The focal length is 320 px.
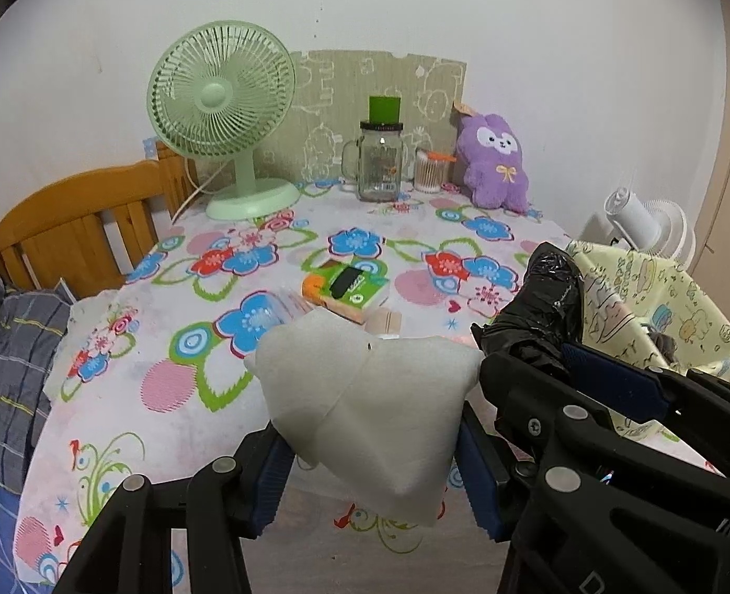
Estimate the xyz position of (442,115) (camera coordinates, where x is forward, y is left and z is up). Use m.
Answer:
(0.584, -0.157, 0.381)

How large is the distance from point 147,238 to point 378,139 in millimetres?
566

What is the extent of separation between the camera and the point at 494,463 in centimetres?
7.0

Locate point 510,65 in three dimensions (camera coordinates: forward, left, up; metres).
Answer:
(0.507, -0.303, 0.507)

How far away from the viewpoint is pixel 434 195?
0.59m

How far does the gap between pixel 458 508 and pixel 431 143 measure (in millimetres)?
654

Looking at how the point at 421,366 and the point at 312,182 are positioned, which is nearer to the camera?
the point at 421,366

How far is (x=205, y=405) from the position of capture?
21.7 centimetres

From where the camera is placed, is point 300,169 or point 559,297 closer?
point 559,297

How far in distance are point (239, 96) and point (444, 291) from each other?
0.36 m

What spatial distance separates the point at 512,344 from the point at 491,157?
21.02 inches

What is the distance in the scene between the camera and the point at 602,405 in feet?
0.21

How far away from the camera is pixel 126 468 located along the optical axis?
0.16 metres

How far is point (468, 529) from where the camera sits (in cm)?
14.9

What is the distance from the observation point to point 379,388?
106 mm

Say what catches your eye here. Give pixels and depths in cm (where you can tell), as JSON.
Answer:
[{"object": "pale green desk fan", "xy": [222, 111], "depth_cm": 34.7}, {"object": "wooden headboard", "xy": [71, 222]}, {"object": "pale grey-white soft cloth", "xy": [364, 390], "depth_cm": 10.4}, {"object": "purple plush bunny", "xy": [494, 164], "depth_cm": 52.8}, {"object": "flower-print cloth", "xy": [125, 390], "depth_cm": 21.8}, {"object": "green lid", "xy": [385, 110], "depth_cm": 46.0}]

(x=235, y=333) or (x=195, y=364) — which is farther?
(x=235, y=333)

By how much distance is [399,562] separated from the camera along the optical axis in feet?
0.44
